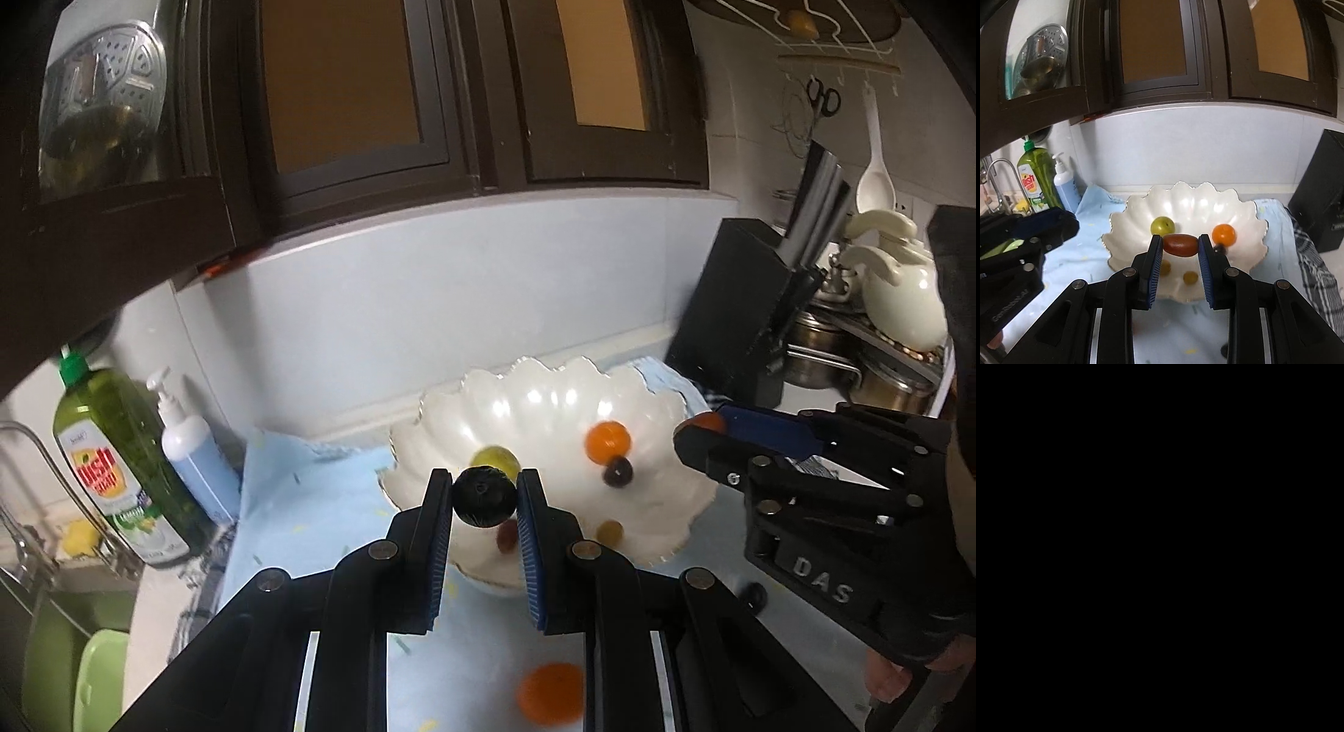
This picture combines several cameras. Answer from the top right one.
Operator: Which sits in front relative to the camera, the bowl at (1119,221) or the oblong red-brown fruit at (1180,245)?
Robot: The oblong red-brown fruit
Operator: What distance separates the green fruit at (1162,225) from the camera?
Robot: 31.1 cm
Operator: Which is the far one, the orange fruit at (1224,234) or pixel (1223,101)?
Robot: Pixel (1223,101)
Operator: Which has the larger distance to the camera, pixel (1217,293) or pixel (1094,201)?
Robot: Pixel (1094,201)
